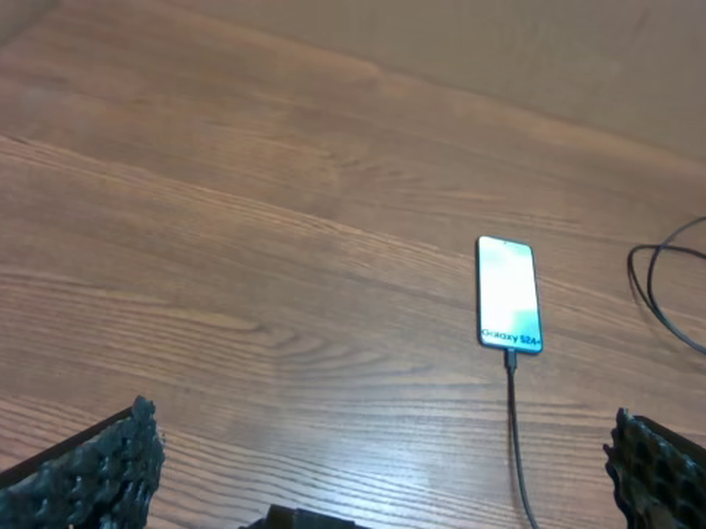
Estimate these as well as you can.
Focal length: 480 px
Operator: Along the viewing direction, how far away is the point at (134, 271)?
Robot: 51.6 cm
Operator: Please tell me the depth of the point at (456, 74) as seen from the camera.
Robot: 81.5 cm
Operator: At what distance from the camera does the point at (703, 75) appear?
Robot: 72.5 cm
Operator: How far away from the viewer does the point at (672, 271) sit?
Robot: 64.7 cm
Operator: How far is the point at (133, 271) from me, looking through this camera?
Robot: 51.6 cm
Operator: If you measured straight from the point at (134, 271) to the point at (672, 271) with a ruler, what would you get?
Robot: 69.7 cm
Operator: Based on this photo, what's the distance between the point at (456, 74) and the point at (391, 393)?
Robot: 58.6 cm
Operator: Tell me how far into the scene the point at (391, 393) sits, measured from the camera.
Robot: 48.1 cm
